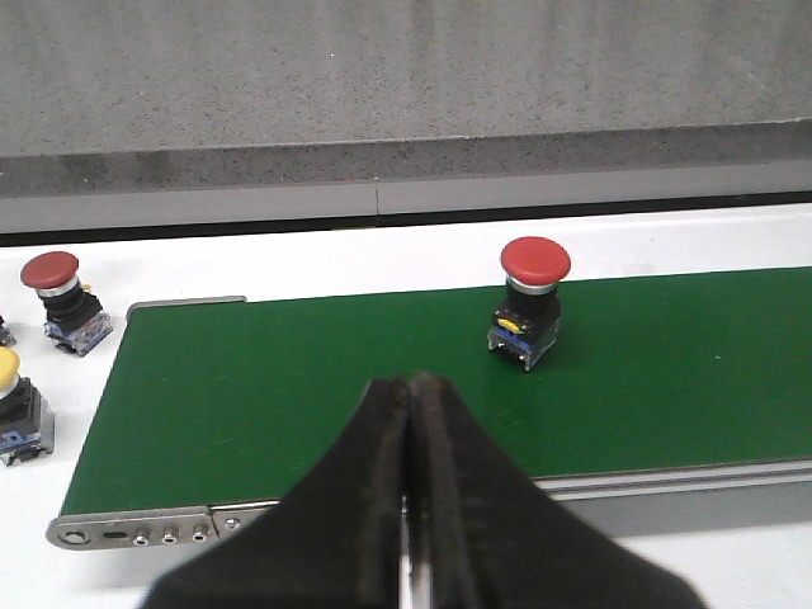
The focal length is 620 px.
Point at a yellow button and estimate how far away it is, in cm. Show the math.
Location: (9, 360)
Endpoints: (10, 349), (10, 383)
Span in pixels = 383 − 349 = 34 px
Actual span ≈ 2.2 cm
Distance from the camera = focal length × actual span ÷ span in pixels = 620 × 2.2 ÷ 34 = 40.1 cm
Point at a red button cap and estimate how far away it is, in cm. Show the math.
Location: (534, 260)
Endpoints: (501, 261), (570, 261)
Span in pixels = 570 − 501 = 69 px
Actual span ≈ 3.8 cm
Distance from the camera = focal length × actual span ÷ span in pixels = 620 × 3.8 ÷ 69 = 34.1 cm
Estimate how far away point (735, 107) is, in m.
0.570
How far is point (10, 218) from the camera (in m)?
0.577
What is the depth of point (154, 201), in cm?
57.3
